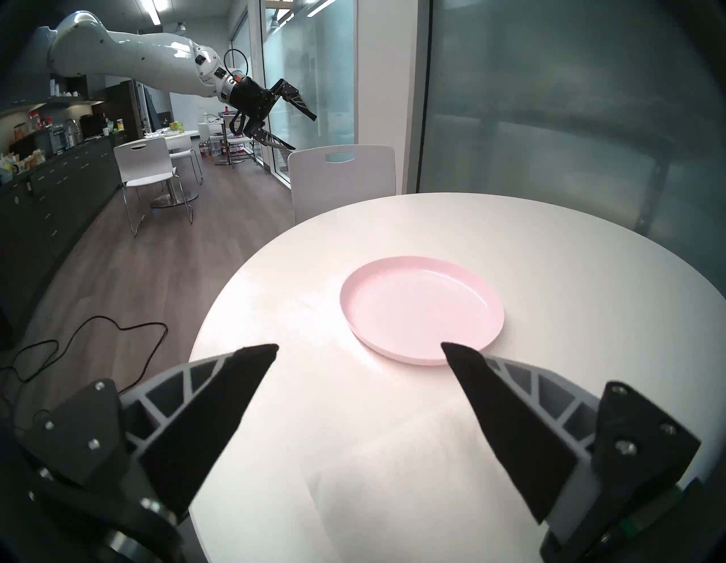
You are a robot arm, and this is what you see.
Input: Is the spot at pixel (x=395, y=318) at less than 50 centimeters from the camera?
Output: Yes.
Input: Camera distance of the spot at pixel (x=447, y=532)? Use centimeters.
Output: Around 14.2 centimeters.
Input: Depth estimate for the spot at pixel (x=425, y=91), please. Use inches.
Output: Around 44.0 inches.
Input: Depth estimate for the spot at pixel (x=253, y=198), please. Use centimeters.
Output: Around 320.5 centimeters.
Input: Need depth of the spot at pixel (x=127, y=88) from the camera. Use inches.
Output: Around 150.6 inches.
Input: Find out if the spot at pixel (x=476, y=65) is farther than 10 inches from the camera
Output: Yes.
